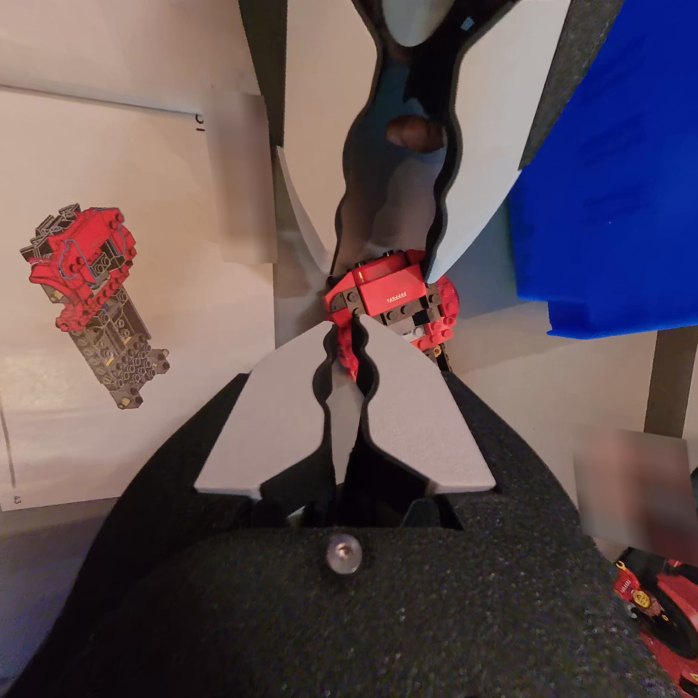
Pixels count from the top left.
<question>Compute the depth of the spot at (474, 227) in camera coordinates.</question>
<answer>Approx. 11.9cm</answer>
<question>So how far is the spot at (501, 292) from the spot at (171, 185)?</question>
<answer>Approx. 19.3cm</answer>
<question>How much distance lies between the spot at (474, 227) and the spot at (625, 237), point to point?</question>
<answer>Approx. 5.9cm</answer>
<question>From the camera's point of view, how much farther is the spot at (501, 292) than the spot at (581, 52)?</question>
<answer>Approx. 11.1cm</answer>
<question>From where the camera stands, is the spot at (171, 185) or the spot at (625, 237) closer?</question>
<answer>The spot at (625, 237)</answer>
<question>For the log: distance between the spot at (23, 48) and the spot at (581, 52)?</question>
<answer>Approx. 19.7cm</answer>
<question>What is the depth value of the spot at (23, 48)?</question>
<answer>Approx. 11.6cm</answer>
